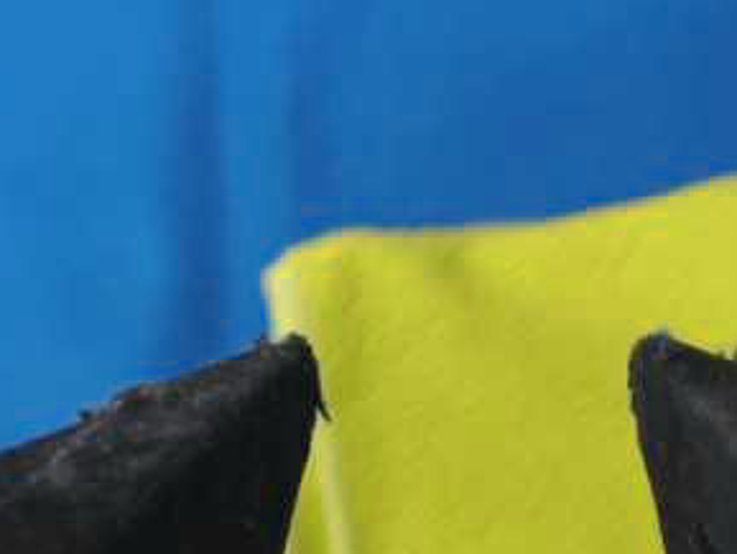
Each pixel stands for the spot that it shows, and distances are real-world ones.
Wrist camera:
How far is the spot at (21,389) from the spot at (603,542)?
0.157 metres
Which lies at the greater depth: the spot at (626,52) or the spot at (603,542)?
the spot at (626,52)
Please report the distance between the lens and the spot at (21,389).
0.432 metres
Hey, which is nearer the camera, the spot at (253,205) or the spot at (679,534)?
the spot at (679,534)
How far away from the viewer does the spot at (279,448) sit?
0.140 metres
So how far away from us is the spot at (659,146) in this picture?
0.444 metres
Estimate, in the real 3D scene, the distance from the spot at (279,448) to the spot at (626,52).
0.340 metres
